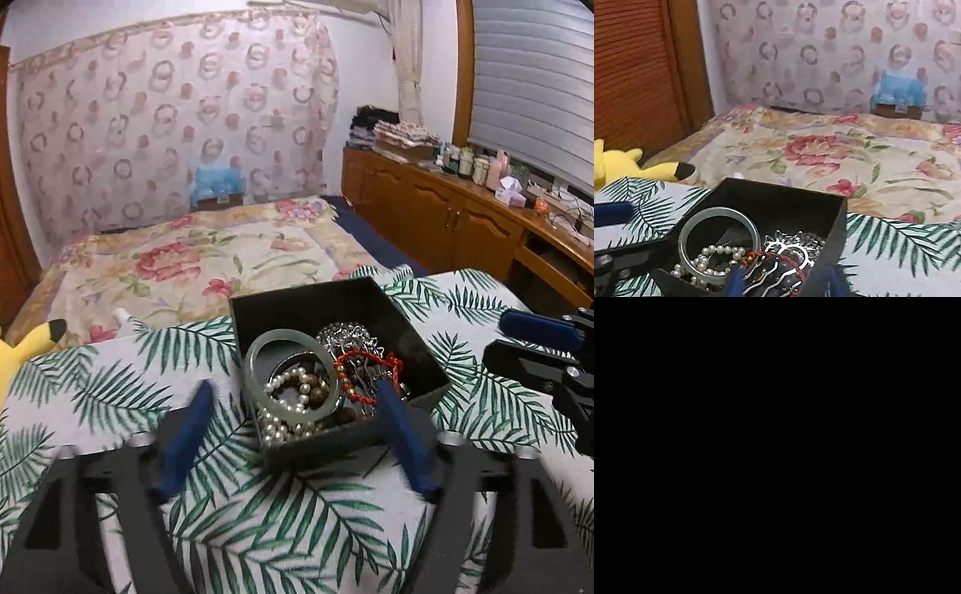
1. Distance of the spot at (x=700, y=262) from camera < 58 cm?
yes
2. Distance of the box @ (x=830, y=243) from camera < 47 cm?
yes
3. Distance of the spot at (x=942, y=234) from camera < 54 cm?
yes
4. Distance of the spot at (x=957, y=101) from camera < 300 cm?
yes
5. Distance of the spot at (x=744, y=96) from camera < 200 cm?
no
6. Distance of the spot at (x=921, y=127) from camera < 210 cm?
yes
